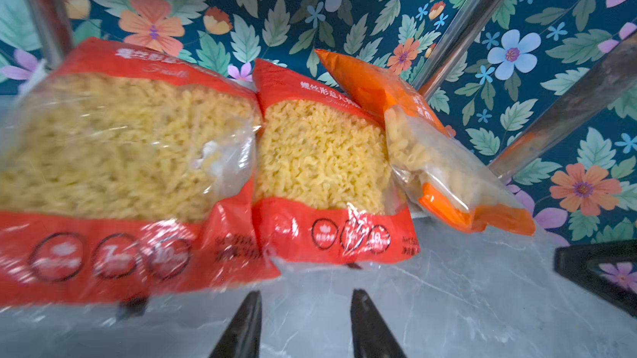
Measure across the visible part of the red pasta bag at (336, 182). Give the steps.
Actual size ≈ 16.5 cm
Edge pixels: (336, 91), (336, 263)
Size in the image = 263 - 91 = 172 px
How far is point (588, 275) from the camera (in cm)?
15.0
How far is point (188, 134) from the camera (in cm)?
18.2
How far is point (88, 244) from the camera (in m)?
0.132
